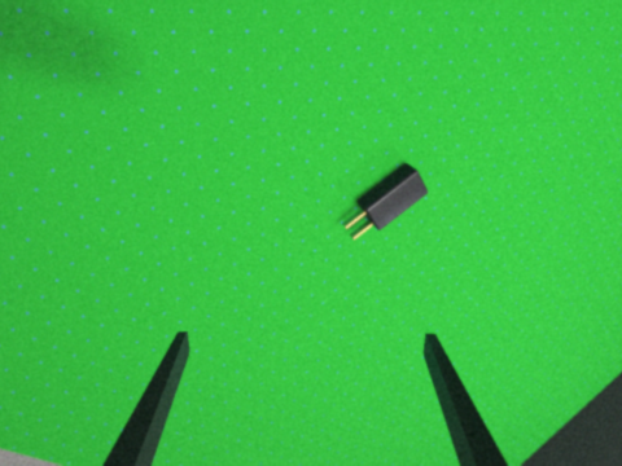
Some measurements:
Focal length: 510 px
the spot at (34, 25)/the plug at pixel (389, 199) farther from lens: the plug at pixel (389, 199)
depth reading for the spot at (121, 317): 34.2 cm
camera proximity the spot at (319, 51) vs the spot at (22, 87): the spot at (22, 87)
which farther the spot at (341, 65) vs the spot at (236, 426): the spot at (236, 426)
